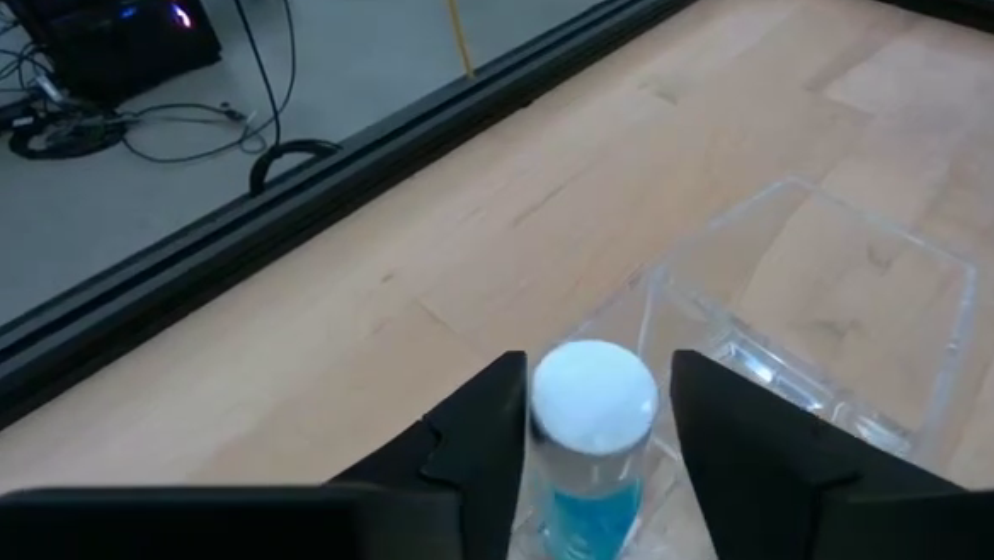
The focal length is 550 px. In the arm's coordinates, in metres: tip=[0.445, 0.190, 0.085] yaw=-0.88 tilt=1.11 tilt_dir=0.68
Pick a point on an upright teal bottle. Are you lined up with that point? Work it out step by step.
Upright teal bottle: at (591, 394)
Spot straight below the gripper: (596, 368)
Offset right in the picture ≈ -0.002 m
Offset up in the picture ≈ -0.012 m
Picture right, in the arm's axes = (cos(yaw), sin(yaw)) = (cos(-0.88), sin(-0.88)) = (0.637, -0.771)
Picture up, in the arm's axes = (-sin(yaw), cos(yaw)) = (0.771, 0.637)
Move = offset right × picture right + offset up × picture up = -0.002 × (0.637, -0.771) + (-0.012) × (0.771, 0.637) = (-0.011, -0.006) m
New position = tip + move = (0.445, 0.190) + (-0.011, -0.006) = (0.434, 0.184) m
Distance to move = √((-0.011)² + (-0.006)²) = 0.013 m
Lined up (within 0.02 m)? 0.013 < 0.02, so yes
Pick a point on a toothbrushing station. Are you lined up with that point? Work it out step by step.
Toothbrushing station: at (829, 329)
Spot straight below the gripper: (596, 368)
Offset right in the picture ≈ 0.104 m
Offset up in the picture ≈ 0.075 m
Picture right, in the arm's axes = (cos(yaw), sin(yaw)) = (cos(-0.88), sin(-0.88)) = (0.637, -0.771)
Picture up, in the arm's axes = (-sin(yaw), cos(yaw)) = (0.771, 0.637)
Move = offset right × picture right + offset up × picture up = 0.104 × (0.637, -0.771) + 0.075 × (0.771, 0.637) = (0.124, -0.032) m
New position = tip + move = (0.445, 0.190) + (0.124, -0.032) = (0.569, 0.158) m
Distance to move = √(0.124² + (-0.032)²) = 0.128 m
Lined up (within 0.02 m)? 0.128 ≥ 0.02, so no
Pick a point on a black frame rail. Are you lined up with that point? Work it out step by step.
Black frame rail: at (336, 211)
Spot straight below the gripper: (596, 368)
Offset right in the picture ≈ -0.107 m
Offset up in the picture ≈ 0.136 m
Picture right, in the arm's axes = (cos(yaw), sin(yaw)) = (cos(-0.88), sin(-0.88)) = (0.637, -0.771)
Picture up, in the arm's axes = (-sin(yaw), cos(yaw)) = (0.771, 0.637)
Move = offset right × picture right + offset up × picture up = -0.107 × (0.637, -0.771) + 0.136 × (0.771, 0.637) = (0.037, 0.169) m
New position = tip + move = (0.445, 0.190) + (0.037, 0.169) = (0.482, 0.359) m
Distance to move = √(0.037² + 0.169²) = 0.173 m
Lined up (within 0.02 m)? 0.173 ≥ 0.02, so no
